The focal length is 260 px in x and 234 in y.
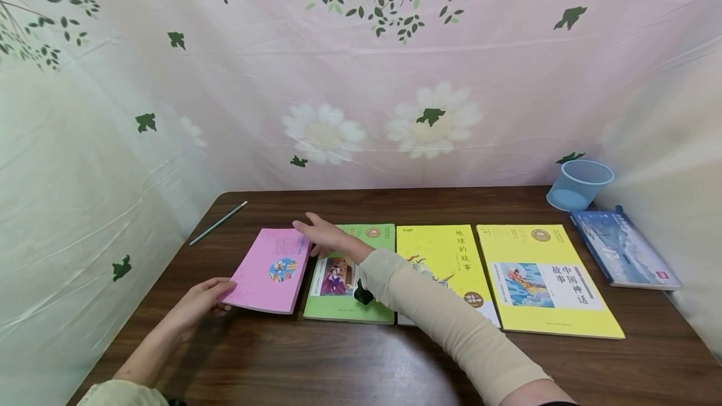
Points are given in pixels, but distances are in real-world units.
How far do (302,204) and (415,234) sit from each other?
0.33m

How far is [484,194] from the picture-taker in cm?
68.5

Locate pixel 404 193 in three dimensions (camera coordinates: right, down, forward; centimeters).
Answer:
(13.5, -3.0, 73.4)

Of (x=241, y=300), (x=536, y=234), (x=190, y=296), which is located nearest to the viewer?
(x=190, y=296)

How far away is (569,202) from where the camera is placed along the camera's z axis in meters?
0.60

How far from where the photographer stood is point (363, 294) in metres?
0.44

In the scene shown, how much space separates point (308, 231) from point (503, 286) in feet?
1.23

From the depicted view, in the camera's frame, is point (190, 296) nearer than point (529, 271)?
Yes

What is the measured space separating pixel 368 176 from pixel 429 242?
9.64 inches

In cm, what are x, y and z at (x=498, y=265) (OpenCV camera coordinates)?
(27.6, 13.7, 50.8)

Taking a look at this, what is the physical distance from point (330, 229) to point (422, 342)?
26.4cm

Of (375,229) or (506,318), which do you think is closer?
(506,318)

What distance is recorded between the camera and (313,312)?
48.2 cm

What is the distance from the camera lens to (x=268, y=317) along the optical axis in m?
0.49

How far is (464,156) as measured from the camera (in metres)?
0.59

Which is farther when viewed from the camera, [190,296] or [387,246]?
[387,246]

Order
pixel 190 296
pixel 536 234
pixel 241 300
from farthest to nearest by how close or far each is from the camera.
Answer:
pixel 536 234
pixel 241 300
pixel 190 296

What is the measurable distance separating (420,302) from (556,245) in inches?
14.13

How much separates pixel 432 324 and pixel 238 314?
37.1 centimetres

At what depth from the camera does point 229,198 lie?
795 millimetres

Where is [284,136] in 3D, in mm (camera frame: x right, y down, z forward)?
(-167, -169, 599)

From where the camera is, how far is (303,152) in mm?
639

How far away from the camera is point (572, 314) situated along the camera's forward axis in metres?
0.43
